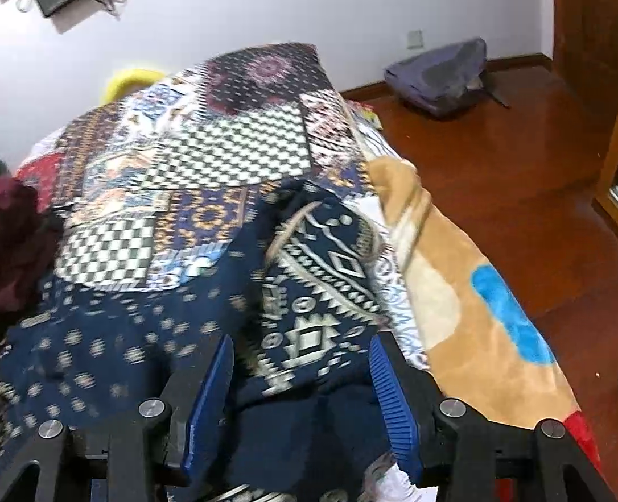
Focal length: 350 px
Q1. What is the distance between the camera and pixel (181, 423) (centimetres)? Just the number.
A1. 6.8

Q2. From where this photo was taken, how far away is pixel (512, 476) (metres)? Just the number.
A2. 0.060

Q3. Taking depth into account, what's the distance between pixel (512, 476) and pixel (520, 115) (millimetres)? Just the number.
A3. 1585

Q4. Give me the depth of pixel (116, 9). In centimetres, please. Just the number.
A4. 98.2

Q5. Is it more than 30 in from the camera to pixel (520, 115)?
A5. yes

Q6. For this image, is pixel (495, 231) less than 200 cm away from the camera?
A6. yes

